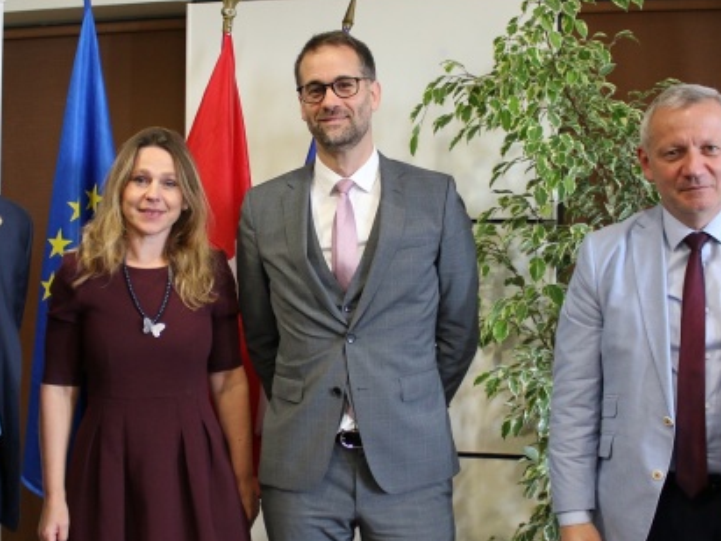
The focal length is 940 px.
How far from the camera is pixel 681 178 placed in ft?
5.87

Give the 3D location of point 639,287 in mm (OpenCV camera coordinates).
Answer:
(538, 32, 1851)

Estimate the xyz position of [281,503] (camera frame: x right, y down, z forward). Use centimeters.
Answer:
(-18, 52, 208)

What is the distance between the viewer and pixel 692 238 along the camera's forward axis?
1.85 m

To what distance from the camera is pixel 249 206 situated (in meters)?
2.23

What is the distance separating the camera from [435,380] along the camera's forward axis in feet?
7.06

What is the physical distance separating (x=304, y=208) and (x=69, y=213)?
1022 mm

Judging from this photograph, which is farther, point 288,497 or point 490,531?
point 490,531

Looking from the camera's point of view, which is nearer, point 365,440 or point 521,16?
point 365,440

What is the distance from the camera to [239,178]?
2.96 m

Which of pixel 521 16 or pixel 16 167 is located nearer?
pixel 521 16

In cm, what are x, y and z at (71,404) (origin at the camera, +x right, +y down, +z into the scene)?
(-67, 31, 216)

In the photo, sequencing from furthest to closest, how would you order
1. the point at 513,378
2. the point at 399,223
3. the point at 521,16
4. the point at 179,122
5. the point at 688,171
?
the point at 179,122
the point at 521,16
the point at 513,378
the point at 399,223
the point at 688,171

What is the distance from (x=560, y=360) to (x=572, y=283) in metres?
0.16

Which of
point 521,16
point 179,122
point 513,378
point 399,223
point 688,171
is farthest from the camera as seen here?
point 179,122

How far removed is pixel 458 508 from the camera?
3227 mm

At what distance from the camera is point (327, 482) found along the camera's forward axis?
2070mm

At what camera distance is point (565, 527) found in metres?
1.89

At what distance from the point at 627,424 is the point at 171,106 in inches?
97.4

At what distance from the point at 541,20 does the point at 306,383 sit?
1.25 metres

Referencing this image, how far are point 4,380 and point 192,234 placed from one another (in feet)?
1.75

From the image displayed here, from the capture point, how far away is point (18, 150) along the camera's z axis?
12.6ft

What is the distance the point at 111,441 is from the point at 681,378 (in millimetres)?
1184
